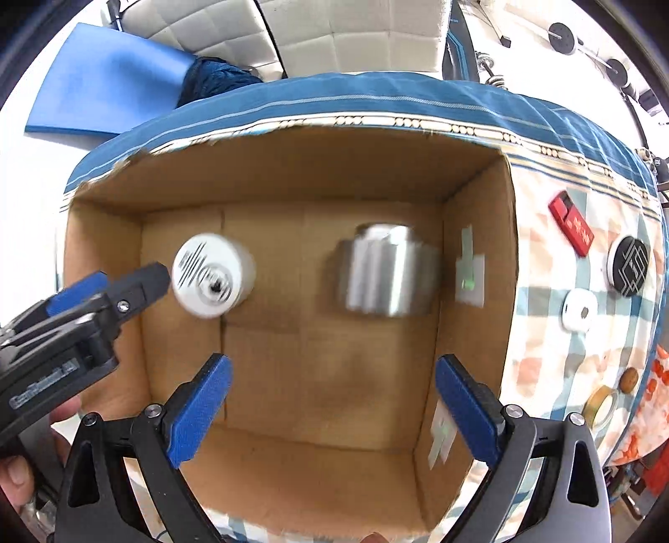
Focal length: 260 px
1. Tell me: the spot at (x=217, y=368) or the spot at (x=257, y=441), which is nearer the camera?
the spot at (x=217, y=368)
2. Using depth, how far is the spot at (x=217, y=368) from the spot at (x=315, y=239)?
around 13.8 cm
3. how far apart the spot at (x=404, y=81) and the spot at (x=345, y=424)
around 33.6 cm
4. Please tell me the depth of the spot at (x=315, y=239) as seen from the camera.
around 21.1 cm
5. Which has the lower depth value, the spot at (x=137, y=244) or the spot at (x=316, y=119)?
the spot at (x=316, y=119)
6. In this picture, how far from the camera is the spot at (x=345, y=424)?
around 21.8 cm
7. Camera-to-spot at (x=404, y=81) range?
around 18.5 cm
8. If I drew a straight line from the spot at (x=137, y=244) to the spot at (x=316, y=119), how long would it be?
around 23.5 cm
